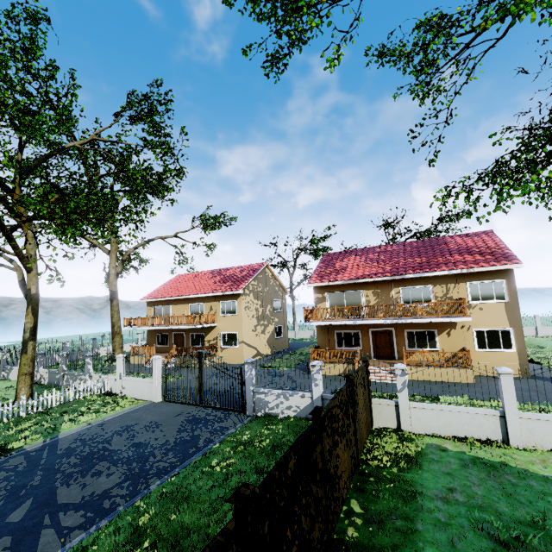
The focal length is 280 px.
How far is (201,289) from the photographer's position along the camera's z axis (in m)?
28.5

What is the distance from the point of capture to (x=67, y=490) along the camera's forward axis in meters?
8.02

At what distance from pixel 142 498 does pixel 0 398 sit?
57.9ft

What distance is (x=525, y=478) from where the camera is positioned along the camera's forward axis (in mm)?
7066

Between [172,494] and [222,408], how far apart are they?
6395 mm

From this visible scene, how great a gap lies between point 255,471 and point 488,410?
307 inches

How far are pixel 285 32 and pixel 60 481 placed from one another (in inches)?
952

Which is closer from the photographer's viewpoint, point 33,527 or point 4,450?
point 33,527

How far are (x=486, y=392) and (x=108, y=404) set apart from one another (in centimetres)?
2067

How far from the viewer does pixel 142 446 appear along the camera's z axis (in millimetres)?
10445

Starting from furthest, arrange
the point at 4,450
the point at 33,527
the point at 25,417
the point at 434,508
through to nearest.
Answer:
the point at 25,417 → the point at 4,450 → the point at 33,527 → the point at 434,508

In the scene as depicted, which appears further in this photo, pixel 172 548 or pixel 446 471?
pixel 446 471

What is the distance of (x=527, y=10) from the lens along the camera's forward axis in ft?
34.6

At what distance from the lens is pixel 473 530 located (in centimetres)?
553

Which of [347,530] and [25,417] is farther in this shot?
[25,417]

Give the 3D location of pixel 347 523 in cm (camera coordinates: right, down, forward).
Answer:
(154, 533, 596)

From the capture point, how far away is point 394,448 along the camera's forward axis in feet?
28.7

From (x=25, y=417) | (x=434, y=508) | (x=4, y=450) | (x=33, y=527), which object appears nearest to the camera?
(x=434, y=508)

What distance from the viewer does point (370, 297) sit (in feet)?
67.9

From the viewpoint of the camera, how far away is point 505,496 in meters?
6.47

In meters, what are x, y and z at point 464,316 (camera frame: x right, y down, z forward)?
(11.05, 2.35, 16.19)

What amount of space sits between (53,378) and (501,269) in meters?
32.0

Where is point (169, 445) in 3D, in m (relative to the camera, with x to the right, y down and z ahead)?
(-4.01, 6.39, 10.40)
